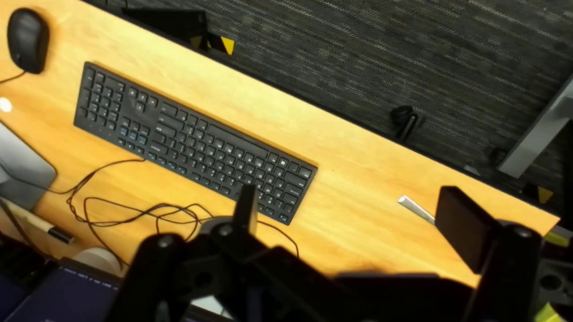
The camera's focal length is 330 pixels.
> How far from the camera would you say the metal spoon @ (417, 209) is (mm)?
561 millimetres
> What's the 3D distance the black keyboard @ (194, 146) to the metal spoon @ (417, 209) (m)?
0.410 metres
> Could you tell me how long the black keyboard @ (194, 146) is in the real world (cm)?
46.6 centimetres
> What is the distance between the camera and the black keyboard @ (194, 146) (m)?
0.602 metres
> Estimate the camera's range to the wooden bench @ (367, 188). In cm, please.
56.5 centimetres
